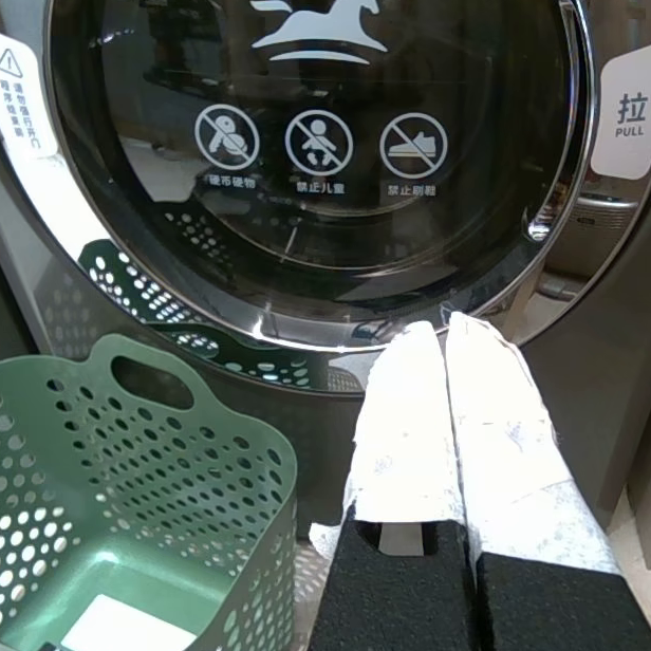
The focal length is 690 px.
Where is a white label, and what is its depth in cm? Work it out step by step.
Position in the image: (634, 76)
Edge pixels: (623, 177), (639, 49)
Apparent size = √((639 - 623)² + (177 - 49)²) = 129 px
True size ≈ 9.2 cm
Depth = focal length × true size / apparent size = 690 × 9.2 / 129 = 49.2 cm
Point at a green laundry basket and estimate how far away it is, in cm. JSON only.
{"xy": [67, 520], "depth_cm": 86.3}
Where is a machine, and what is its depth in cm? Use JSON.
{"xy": [286, 168], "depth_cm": 56.1}
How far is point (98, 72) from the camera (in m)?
0.518
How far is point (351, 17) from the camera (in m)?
0.483
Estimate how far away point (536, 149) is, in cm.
53.7
